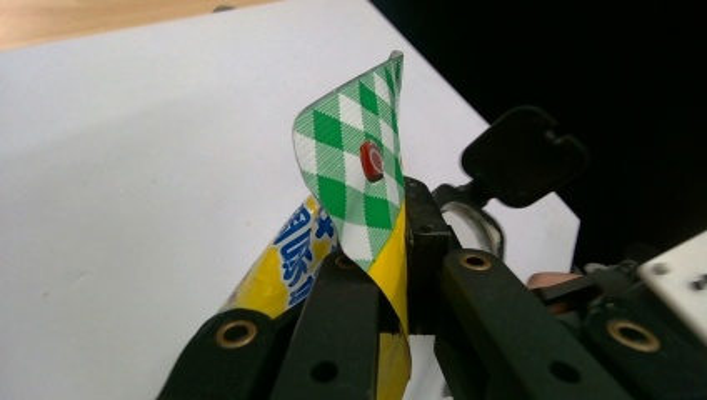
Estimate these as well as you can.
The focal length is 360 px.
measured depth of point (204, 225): 0.26 m
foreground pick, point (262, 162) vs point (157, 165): Point (157, 165)
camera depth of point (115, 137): 0.26 m
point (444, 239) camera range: 0.08 m
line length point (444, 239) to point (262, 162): 0.25 m
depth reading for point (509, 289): 0.07 m
